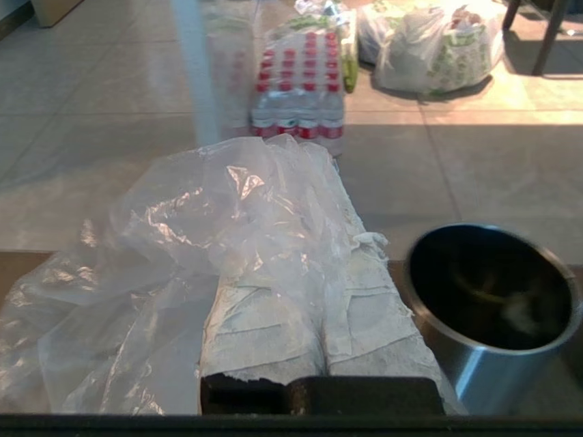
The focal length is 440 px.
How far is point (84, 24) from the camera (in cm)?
219.4
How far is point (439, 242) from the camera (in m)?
0.62
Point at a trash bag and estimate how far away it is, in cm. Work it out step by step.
Location: (441, 53)
Endpoints: (382, 47), (503, 47)
Size in the image = 503 − 382 = 121 px
Real size ≈ 37.8 cm
Distance from the camera = focal length × real size ÷ size in the image = 440 × 37.8 ÷ 121 = 137.5 cm
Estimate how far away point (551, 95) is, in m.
1.43
